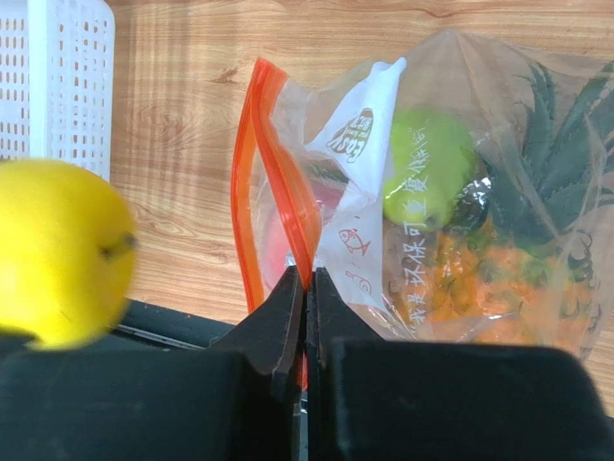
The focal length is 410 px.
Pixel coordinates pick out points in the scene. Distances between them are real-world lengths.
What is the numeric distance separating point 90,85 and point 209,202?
0.128 m

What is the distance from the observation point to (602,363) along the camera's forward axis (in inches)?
10.56

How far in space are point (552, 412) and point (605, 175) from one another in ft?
0.885

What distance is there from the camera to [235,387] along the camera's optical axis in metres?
0.037

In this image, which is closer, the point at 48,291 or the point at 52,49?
the point at 48,291

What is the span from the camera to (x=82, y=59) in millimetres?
303

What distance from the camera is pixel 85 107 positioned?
0.315 meters

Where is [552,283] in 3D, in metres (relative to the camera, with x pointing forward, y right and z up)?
(0.254, 0.152, -0.033)

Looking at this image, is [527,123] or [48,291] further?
[527,123]

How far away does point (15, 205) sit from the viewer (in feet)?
0.482

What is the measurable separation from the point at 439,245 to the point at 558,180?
0.080 meters

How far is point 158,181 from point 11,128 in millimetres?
175

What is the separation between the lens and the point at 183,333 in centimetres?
38.1

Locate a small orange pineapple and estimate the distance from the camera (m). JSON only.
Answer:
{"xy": [516, 259], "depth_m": 0.253}

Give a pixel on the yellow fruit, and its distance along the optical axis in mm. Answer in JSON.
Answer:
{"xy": [21, 250], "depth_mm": 143}

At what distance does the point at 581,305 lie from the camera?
257 millimetres

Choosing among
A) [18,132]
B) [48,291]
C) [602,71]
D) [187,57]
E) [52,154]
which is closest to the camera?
[48,291]

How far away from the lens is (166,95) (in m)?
0.344

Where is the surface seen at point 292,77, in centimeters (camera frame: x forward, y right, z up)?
(30.7, -1.1, 11.4)
